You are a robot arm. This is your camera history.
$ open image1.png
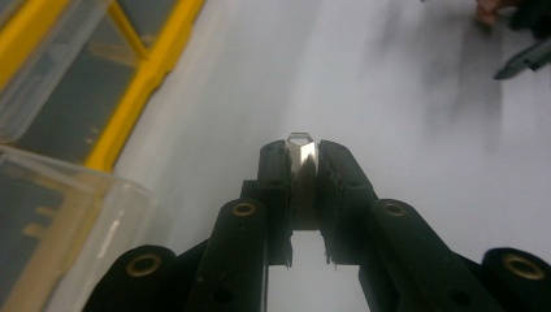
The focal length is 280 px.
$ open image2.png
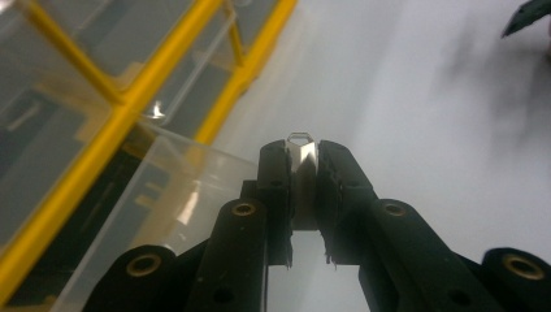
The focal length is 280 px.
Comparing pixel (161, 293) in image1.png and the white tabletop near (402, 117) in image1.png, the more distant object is the white tabletop near (402, 117) in image1.png.
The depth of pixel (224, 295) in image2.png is 2.0 inches.
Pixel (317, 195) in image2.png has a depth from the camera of 3.6 inches.
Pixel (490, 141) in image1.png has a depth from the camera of 9.5 inches.
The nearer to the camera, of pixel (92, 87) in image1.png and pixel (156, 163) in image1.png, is pixel (92, 87) in image1.png.
